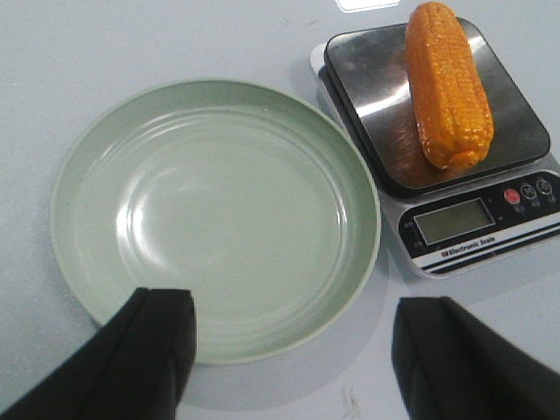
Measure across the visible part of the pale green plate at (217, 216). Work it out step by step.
Real size ≈ 19.5 cm
Opposite edges: (68, 158), (365, 278)
Size in the image = √((365 - 68)² + (278 - 158)²) = 320 px
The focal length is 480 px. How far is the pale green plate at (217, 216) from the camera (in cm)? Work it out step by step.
Depth = focal length · real size / size in the image = 480 · 19.5 / 320 = 29.2 cm
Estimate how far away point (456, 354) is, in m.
0.091
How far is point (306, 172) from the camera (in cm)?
34.1
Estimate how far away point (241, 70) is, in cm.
38.7
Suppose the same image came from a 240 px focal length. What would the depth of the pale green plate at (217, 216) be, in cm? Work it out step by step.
Depth = focal length · real size / size in the image = 240 · 19.5 / 320 = 14.6 cm
